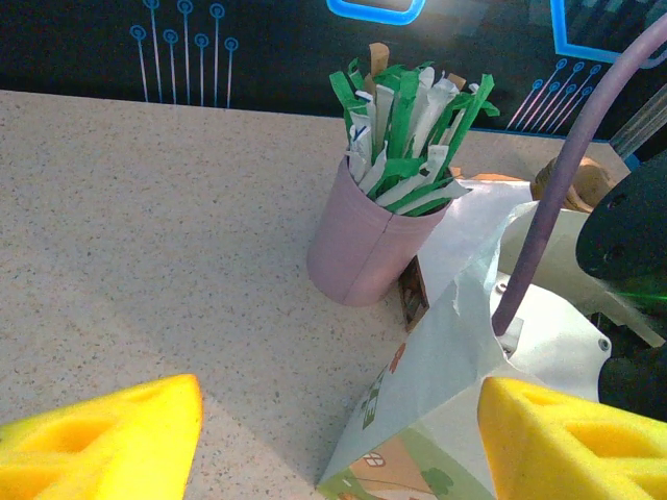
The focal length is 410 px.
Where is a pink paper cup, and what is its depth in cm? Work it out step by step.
Position in the image: (360, 244)
Opposite edges: (319, 221), (411, 257)
Apparent size = √((411 - 319)² + (257 - 221)²) = 99 px
Actual size ≈ 9.5 cm
Depth = focal length · actual size / apparent size = 410 · 9.5 / 99 = 39.3 cm
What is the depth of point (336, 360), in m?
0.40
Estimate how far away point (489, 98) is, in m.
0.68
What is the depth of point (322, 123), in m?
0.61
